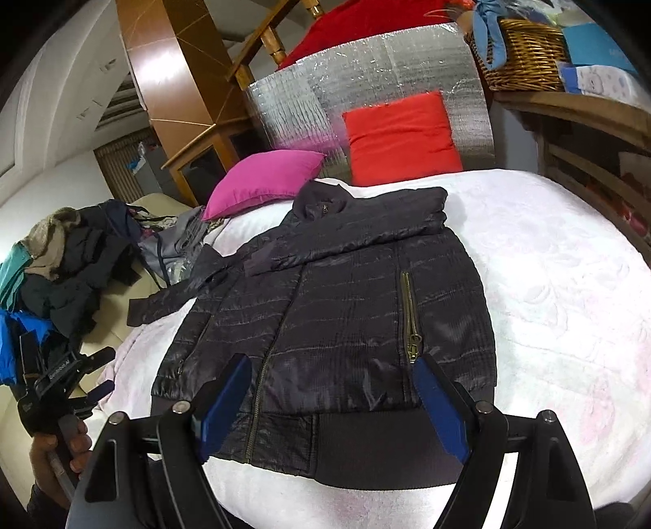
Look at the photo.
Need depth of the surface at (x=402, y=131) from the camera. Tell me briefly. About 72.4 cm.
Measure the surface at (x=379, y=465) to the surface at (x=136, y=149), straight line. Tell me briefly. Looks like 470.6 cm.
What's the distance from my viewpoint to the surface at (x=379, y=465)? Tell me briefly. The camera is 16.1 cm from the surface at (x=379, y=465).
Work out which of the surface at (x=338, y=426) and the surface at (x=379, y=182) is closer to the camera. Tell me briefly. The surface at (x=338, y=426), I think.
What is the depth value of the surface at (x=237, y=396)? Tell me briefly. Roughly 8.9 cm.
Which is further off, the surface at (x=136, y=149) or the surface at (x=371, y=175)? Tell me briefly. The farther one is the surface at (x=136, y=149).
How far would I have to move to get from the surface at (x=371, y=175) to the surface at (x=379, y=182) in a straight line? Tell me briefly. Roughly 4.3 cm.
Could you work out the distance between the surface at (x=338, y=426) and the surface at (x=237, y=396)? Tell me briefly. roughly 14.2 cm
